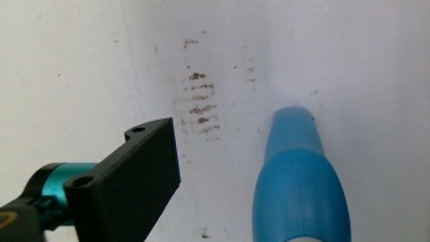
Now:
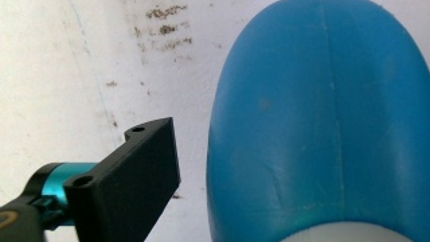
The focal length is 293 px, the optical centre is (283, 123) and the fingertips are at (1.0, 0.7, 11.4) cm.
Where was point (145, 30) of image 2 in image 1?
[188, 121]
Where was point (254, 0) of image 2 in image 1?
[261, 101]
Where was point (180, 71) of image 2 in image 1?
[211, 147]
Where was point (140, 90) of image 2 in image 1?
[182, 160]
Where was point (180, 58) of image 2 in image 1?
[211, 138]
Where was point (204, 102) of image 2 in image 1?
[228, 168]
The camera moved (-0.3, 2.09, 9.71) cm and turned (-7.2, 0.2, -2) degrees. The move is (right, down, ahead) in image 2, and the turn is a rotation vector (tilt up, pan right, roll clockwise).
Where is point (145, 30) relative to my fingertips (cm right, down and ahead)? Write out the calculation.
In image 1: (188, 121)
Lens distortion: small
With the camera's turn undone = (188, 121) rotated by (7.2, -0.2, 2) degrees = (187, 81)
Shift in y = 81 - 30 = 51 px
Pixels from centre = 81 - 123 = -42 px
Depth = (focal length * move down - pixels from centre * move ahead) / shift = (293 * 2.09 - (-42) * 9.71) / 51 = (612.37 - (-407.82)) / 51 = 1020.19 / 51 = 20.0 cm
Right of the camera ~ -9.5 cm
Down from the camera ~ -6.5 cm
From the fingertips = (right, down, depth) - fingertips = (-9.5, -6.5, 20.0) - (1.0, 0.7, 11.4) = (-10.5, -7.2, 8.6) cm
Between the fingers? no
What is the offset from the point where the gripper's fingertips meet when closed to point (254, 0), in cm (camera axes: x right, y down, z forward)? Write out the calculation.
In image 1: (261, 101)
Lens distortion: small
With the camera's turn undone = (261, 101) rotated by (7.2, -0.2, 2) degrees = (261, 63)
Shift in y = 63 - 0 = 63 px
Pixels from centre = 63 - 123 = -60 px
Depth = (focal length * move down - pixels from centre * move ahead) / shift = (293 * 2.09 - (-60) * 9.71) / 63 = (612.37 - (-582.6)) / 63 = 1194.97 / 63 = 19.0 cm
Right of the camera = (x - centre x) * depth / focal length = (254 - 283) * 19.0 / 293 = -1.9 cm
Down from the camera = (y - centre y) * depth / focal length = (0 - 123) * 19.0 / 293 = -8.0 cm
From the fingertips = (right, down, depth) - fingertips = (-1.9, -8.0, 19.0) - (1.0, 0.7, 11.4) = (-2.9, -8.7, 7.6) cm
Between the fingers? no
